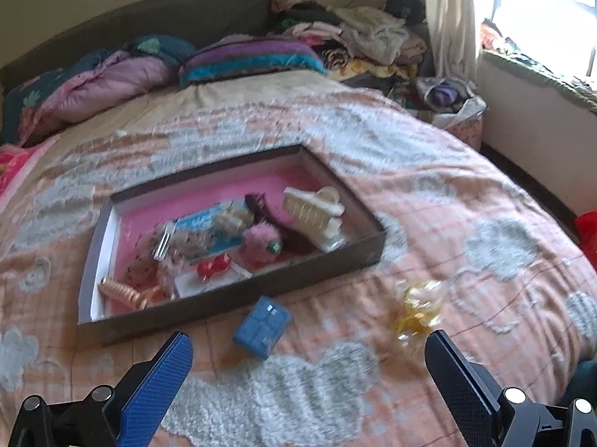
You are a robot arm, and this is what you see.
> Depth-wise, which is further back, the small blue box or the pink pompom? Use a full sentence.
In terms of distance to the camera, between the small blue box and the pink pompom the larger belongs to the pink pompom.
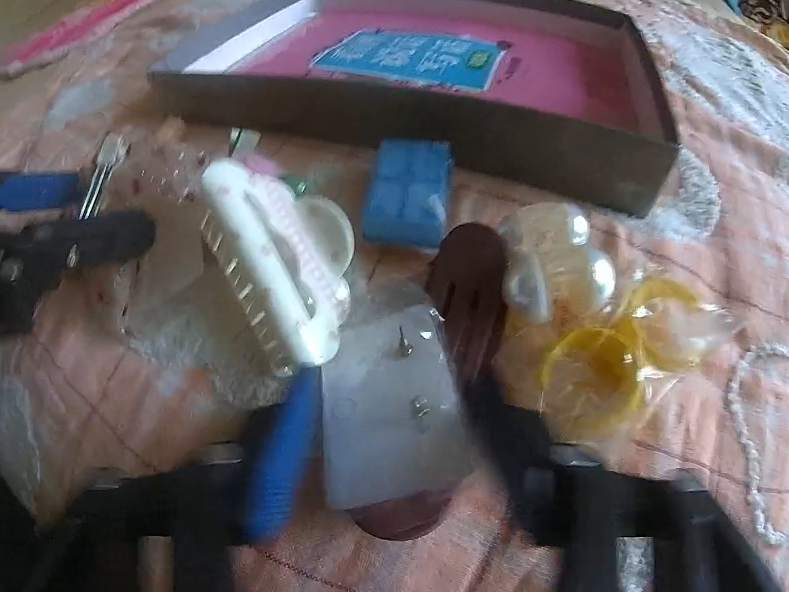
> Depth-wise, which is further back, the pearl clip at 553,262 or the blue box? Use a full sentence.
In terms of distance to the camera, between the pearl clip at 553,262 and the blue box the larger belongs to the blue box.
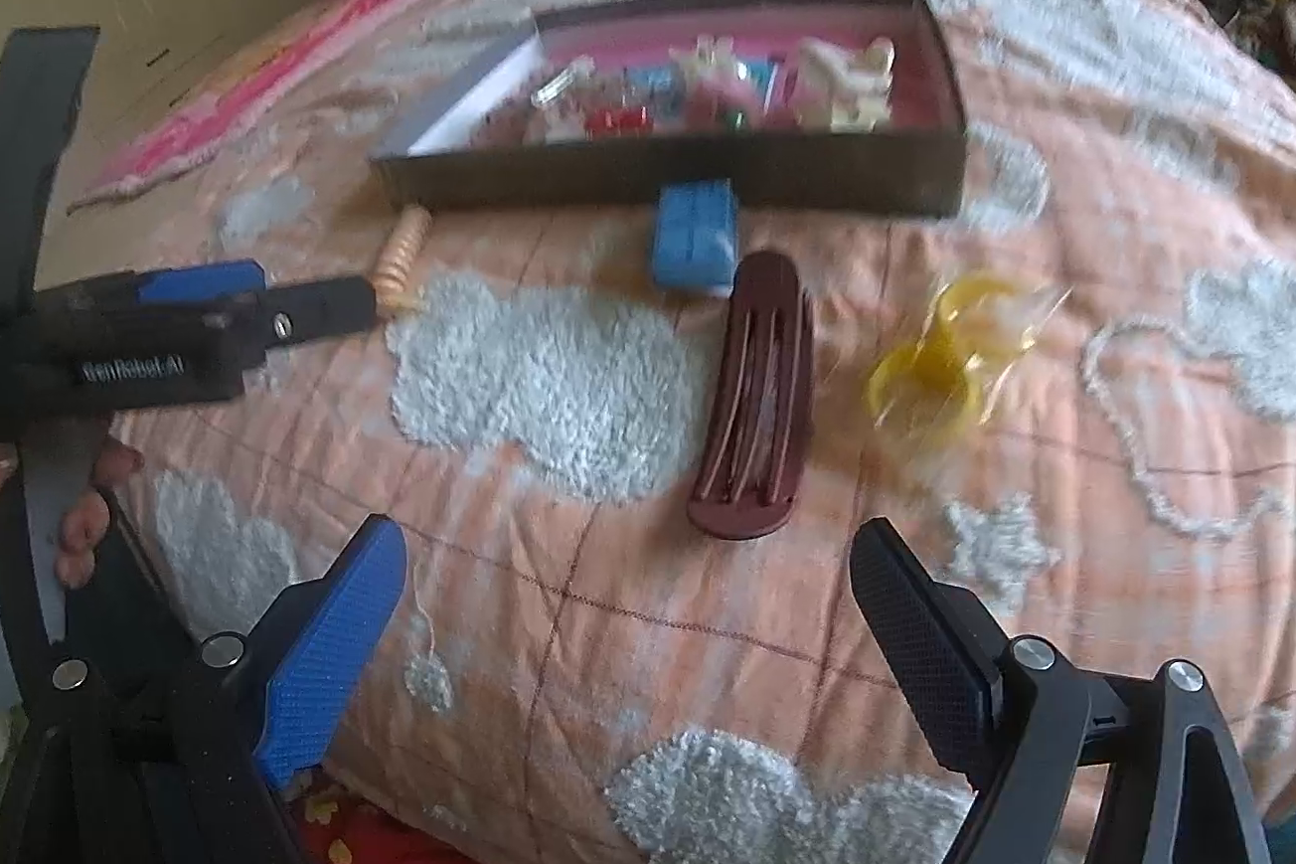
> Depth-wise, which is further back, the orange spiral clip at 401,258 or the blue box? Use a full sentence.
In terms of distance to the camera, between the orange spiral clip at 401,258 and the blue box the larger belongs to the orange spiral clip.
